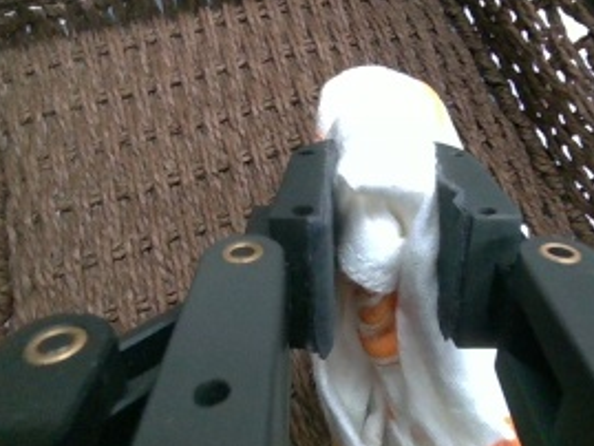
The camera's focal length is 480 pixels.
> Tell me whether point <550, 126> is closer to the camera than point <548, 438>. True or false?
false
> Work out how far point <354, 356> is from the camera's viewpoint. (Unit: millimetres) No need to be exact.
110
> Please tell me the depth of point <405, 252> as seen from the camera. (Unit: millimetres) No need to be exact.
96
> Any idea how far point <548, 438> is from point <153, 14> in millimetres? No need to be exact.
253
> Would you say point <153, 14> is behind point <429, 420>, depth-wise, from the camera's view? True or false?
true
> dist point <550, 126> to point <354, 356> in millimetres? No need to be exact.
167
> At what distance from the camera does point <321, 325> appear in millimetres? No need to be exact.
89
